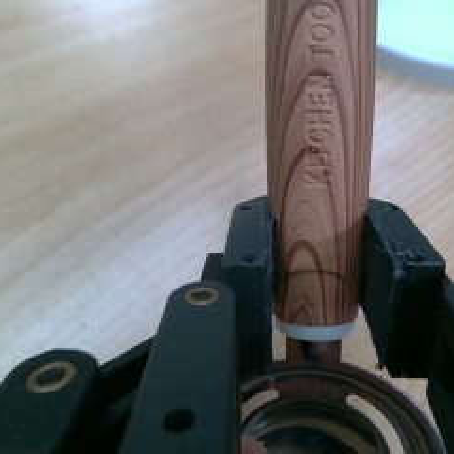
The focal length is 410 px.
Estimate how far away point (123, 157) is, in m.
0.17
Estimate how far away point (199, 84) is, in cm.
18.5
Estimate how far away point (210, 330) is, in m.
0.07
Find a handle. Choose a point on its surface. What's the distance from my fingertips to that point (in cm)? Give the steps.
Where the fingertips would meet: at (309, 254), depth ≈ 11.4 cm
Handle: at (320, 31), depth ≈ 8.6 cm
Forward = object depth - fingertip depth = 8.6 - 11.4 = -2.8 cm
Right of the fingertips ≈ 0.0 cm
Down from the fingertips ≈ -4.9 cm
Total distance = sqrt(forward^2 + right^2 + down^2) = sqrt((-2.8)^2 + 0.0^2 + (-4.9)^2) = 5.6 cm
